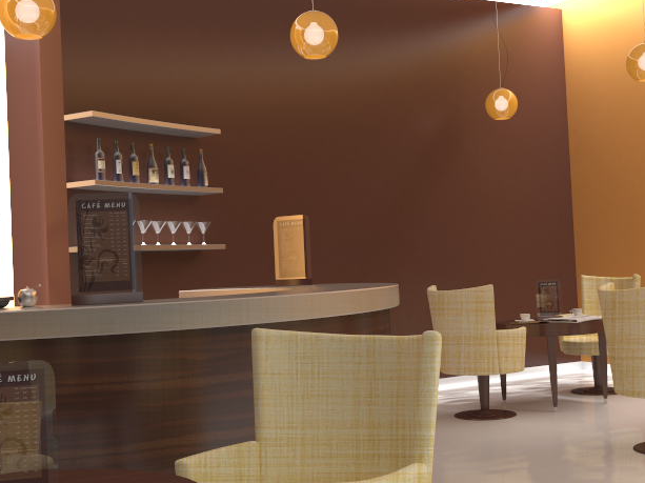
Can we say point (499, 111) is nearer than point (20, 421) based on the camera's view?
No

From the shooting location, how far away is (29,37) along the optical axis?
16.8ft

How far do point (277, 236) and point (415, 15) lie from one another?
406cm

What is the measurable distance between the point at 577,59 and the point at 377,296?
6.38 meters

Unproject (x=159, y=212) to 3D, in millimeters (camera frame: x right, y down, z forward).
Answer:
(-1193, -216, 6867)

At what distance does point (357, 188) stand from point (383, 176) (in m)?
0.34

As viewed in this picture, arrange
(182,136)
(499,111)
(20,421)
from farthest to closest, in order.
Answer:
(499,111), (182,136), (20,421)

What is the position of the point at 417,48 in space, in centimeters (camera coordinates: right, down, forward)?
(90, -183, 885)

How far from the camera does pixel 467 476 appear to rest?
5.18m

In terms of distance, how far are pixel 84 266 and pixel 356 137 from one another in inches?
203

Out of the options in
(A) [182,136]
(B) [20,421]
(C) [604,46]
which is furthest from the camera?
(C) [604,46]

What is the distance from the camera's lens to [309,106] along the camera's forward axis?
8.08m

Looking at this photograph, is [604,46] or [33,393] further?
[604,46]

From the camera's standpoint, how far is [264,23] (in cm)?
780

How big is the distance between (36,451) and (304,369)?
96 centimetres

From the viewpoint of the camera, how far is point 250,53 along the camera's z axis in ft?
25.2

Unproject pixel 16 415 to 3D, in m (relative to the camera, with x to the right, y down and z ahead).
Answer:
(-0.70, 0.40, 2.15)

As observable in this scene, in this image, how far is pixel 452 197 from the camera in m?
8.98

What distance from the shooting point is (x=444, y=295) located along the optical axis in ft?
22.8

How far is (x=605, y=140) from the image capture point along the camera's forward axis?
9.23 metres

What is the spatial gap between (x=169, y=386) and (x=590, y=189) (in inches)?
275

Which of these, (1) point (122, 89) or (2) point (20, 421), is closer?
(2) point (20, 421)

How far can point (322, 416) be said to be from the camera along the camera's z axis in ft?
9.43
